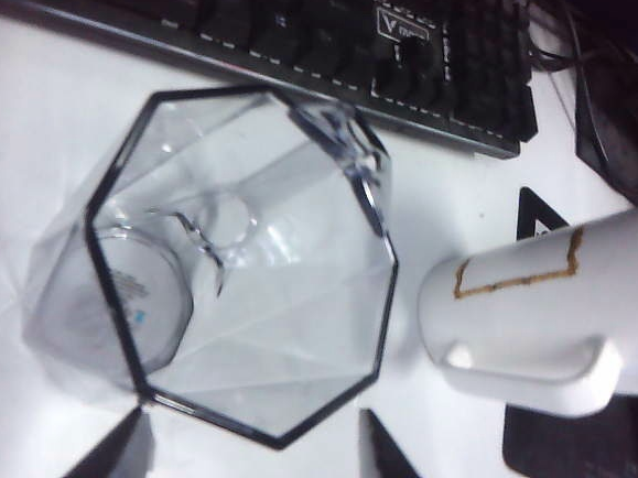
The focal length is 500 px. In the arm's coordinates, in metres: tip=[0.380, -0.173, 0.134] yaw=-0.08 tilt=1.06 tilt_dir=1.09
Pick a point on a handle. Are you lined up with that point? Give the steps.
Handle: pixel (580, 394)
Going straight down, the gripper lands at: (95, 423)
Gap right in the image ≈ 0.150 m
Gap up in the image ≈ 0.015 m
Image right, in the arm's axes = (cos(yaw), sin(yaw)) = (cos(-0.08), sin(-0.08)) = (0.997, -0.080)
Image up, in the arm's axes = (-sin(yaw), cos(yaw)) = (0.080, 0.997)
Move = gap right × image right + gap up × image up = 0.150 × (0.997, -0.080) + 0.015 × (0.080, 0.997) = (0.151, 0.003) m
Target = tip + move = (0.380, -0.173) + (0.151, 0.003) = (0.531, -0.170) m
Length of the move = √(0.151² + 0.003²) = 0.151 m
Lined up (within 0.02 m)? 0.151 ≥ 0.02, so no
